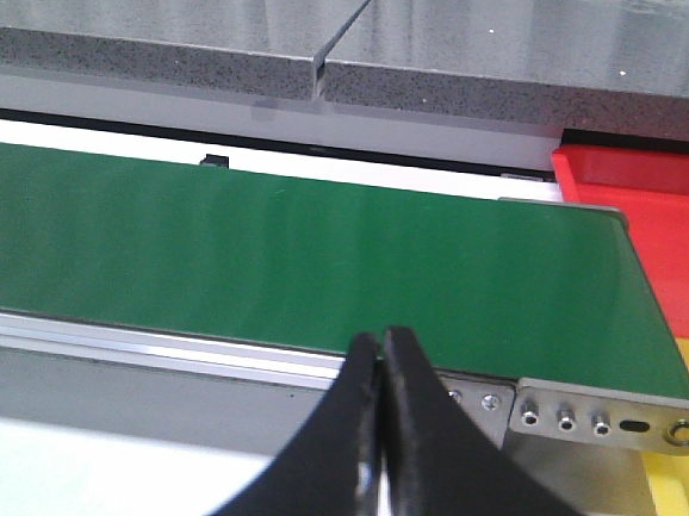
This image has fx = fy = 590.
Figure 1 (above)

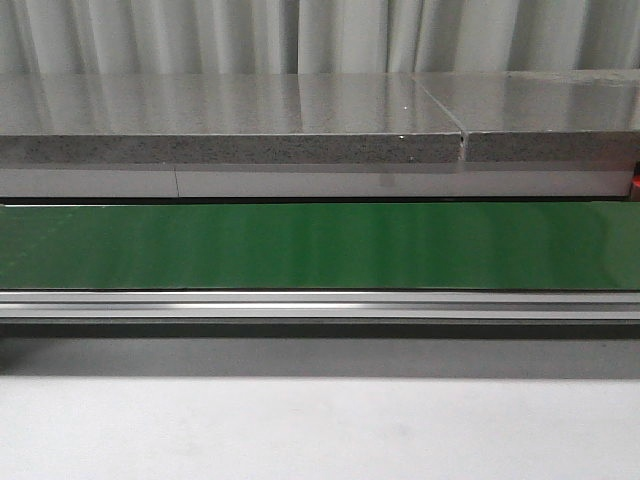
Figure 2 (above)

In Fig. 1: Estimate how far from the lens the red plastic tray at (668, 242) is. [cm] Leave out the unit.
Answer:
46.4
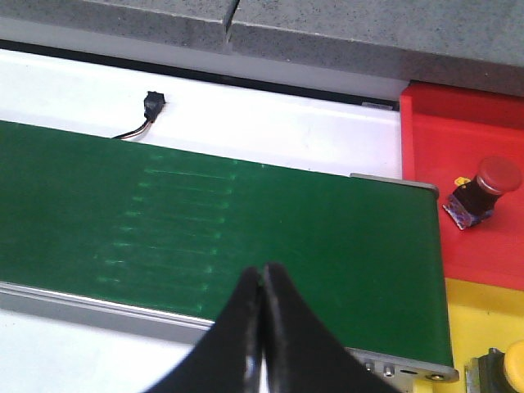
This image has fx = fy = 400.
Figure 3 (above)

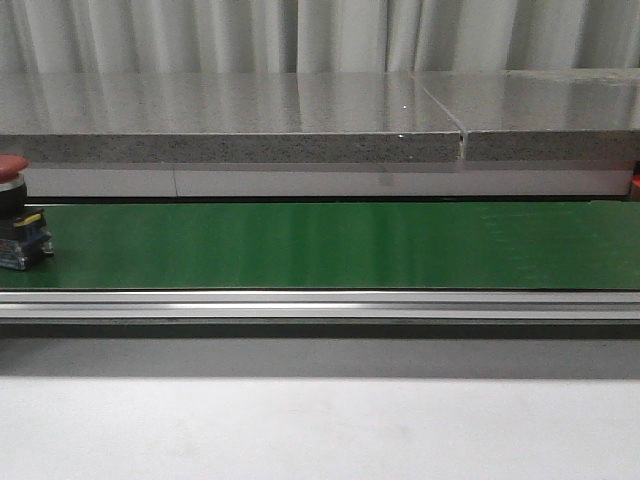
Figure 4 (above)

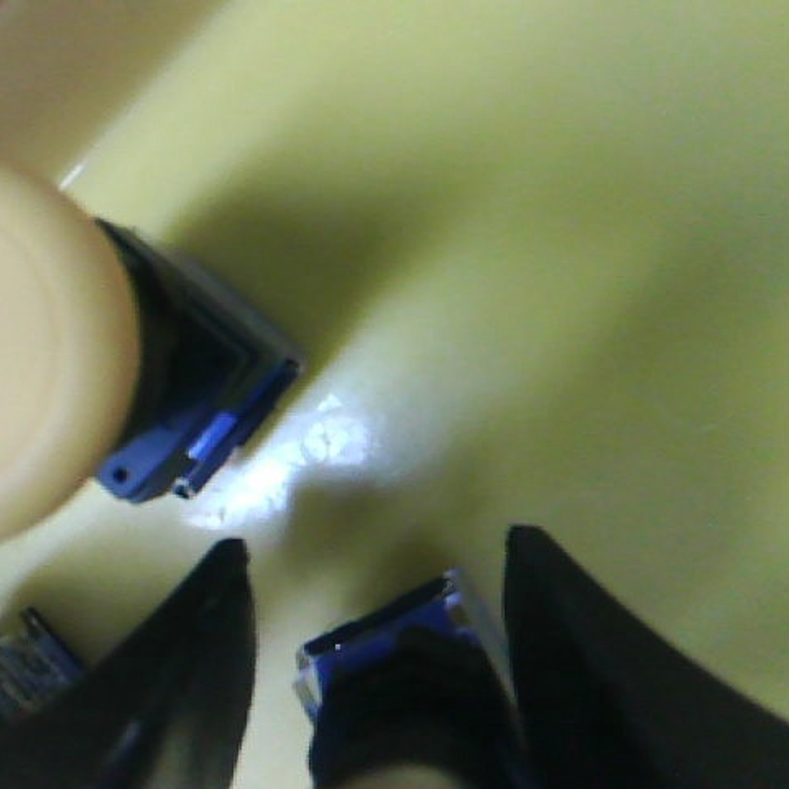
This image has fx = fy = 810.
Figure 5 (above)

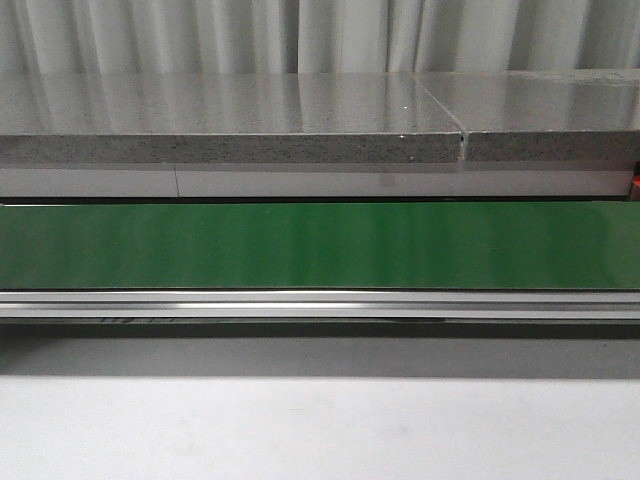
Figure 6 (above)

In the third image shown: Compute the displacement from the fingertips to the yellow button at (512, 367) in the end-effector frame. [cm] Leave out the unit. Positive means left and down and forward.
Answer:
-16.4, 13.6, 11.4
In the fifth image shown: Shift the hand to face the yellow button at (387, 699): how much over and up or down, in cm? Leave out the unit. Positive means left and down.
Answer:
0.1, 0.9
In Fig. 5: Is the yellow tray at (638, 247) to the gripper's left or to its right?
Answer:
right
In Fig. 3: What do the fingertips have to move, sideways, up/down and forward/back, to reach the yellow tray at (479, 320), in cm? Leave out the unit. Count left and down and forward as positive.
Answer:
-19.1, 16.7, 20.1
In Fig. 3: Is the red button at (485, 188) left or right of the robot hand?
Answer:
right
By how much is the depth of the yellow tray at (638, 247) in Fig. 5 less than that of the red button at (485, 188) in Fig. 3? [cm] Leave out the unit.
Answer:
22.4
